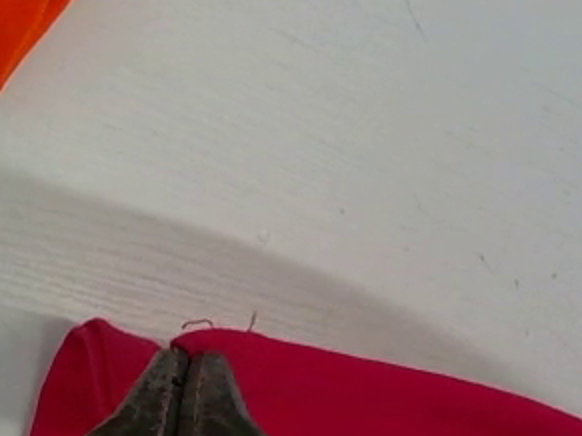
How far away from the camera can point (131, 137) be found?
238 mm

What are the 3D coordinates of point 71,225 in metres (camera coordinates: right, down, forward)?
(-0.064, 0.002, 0.225)

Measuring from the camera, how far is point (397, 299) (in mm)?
280

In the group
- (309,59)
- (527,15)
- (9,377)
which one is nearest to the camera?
(9,377)

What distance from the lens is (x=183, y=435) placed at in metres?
0.099

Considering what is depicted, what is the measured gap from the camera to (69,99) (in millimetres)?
230

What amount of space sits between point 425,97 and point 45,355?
0.166 m

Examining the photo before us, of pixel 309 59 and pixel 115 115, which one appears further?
pixel 309 59

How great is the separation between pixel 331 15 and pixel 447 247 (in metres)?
0.093

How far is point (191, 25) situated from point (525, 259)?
15.6 cm

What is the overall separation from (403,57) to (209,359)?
18.7 cm

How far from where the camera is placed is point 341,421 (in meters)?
0.243

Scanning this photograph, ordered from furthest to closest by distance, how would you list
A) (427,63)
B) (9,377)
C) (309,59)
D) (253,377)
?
1. (427,63)
2. (309,59)
3. (253,377)
4. (9,377)

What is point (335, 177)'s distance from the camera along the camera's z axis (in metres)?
0.273

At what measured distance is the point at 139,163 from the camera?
0.238 metres

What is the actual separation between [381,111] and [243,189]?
6.3 cm

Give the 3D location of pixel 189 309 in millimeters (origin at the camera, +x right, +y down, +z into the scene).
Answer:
(-32, 28, 240)

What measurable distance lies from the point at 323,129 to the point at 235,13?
48mm

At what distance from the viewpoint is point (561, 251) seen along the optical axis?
323 millimetres

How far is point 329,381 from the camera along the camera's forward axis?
9.51 inches

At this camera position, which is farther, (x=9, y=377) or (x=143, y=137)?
(x=143, y=137)

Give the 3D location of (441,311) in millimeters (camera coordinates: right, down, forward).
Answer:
(54, 34, 289)

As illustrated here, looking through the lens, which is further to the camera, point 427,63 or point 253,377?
point 427,63
